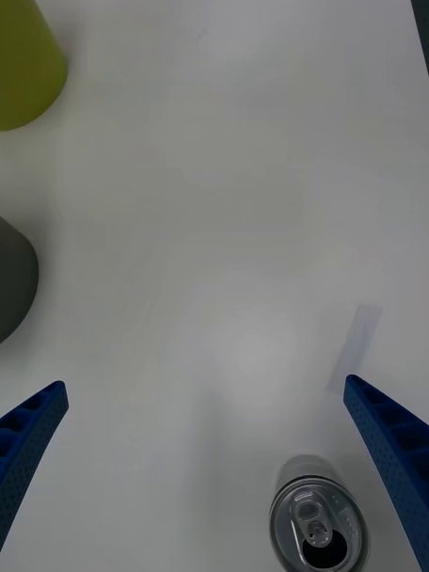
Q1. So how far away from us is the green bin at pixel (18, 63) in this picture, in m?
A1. 0.418 m.

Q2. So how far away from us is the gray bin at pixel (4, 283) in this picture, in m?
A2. 0.355 m.

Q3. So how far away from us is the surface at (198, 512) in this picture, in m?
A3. 0.305 m.

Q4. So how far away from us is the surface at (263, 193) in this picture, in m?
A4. 0.380 m.

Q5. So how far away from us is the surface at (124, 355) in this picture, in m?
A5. 0.358 m.

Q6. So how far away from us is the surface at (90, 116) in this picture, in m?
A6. 0.460 m.

